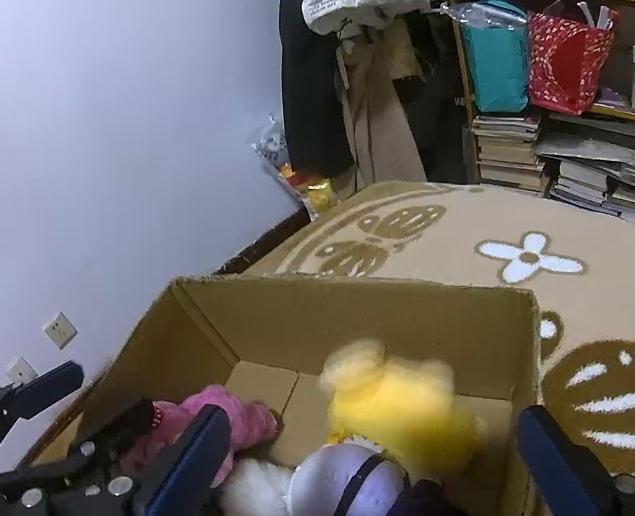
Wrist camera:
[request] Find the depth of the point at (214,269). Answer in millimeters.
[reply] 1232 millimeters
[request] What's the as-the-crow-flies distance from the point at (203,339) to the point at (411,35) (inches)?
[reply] 41.3 inches
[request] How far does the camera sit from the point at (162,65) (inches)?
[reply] 36.0 inches
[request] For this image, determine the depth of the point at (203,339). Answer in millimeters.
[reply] 285 millimeters
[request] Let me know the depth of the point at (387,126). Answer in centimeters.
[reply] 102.3 centimeters
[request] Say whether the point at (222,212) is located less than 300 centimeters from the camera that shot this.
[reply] Yes
